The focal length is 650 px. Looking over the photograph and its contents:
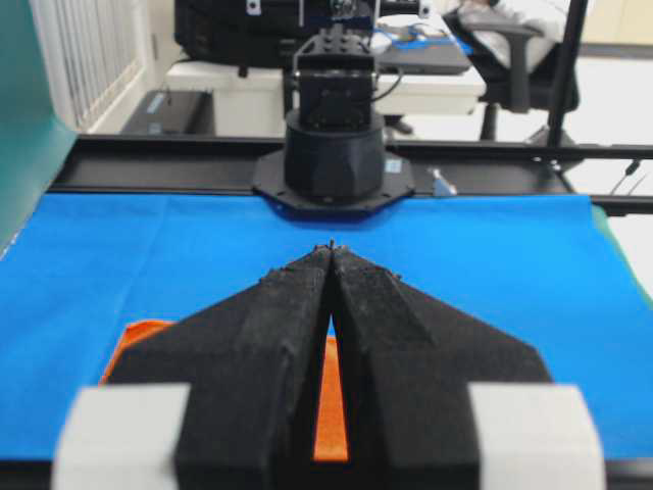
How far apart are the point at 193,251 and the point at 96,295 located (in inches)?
23.98

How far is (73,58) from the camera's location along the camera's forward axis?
4.017 feet

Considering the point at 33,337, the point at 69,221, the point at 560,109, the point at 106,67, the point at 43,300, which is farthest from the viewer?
the point at 106,67

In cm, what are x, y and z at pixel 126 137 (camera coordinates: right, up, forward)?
(-28.3, 15.5, 97.0)

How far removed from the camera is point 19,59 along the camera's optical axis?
79.8 cm

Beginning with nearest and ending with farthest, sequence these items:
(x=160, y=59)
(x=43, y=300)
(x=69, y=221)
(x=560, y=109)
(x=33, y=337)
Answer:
1. (x=33, y=337)
2. (x=43, y=300)
3. (x=69, y=221)
4. (x=560, y=109)
5. (x=160, y=59)

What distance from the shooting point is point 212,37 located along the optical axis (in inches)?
59.56

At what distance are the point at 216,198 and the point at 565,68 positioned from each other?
0.52 metres

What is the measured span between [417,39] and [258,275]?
1.11m

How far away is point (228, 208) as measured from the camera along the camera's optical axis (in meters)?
0.81

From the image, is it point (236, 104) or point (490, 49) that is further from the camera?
point (490, 49)

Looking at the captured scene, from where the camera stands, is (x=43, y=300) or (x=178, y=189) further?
(x=178, y=189)

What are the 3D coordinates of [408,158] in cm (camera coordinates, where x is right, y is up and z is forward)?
(13.8, 12.1, 95.8)

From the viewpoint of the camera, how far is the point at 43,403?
8.9 centimetres

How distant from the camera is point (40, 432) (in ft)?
0.29

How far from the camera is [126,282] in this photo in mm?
126

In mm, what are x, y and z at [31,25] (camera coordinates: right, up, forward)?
(-368, 279, 835)

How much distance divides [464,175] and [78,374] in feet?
2.84

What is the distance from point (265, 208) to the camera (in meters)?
0.80

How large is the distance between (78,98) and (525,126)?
64.33 inches

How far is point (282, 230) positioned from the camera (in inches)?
29.96

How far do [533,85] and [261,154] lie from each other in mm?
1339

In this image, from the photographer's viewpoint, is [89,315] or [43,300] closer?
[89,315]
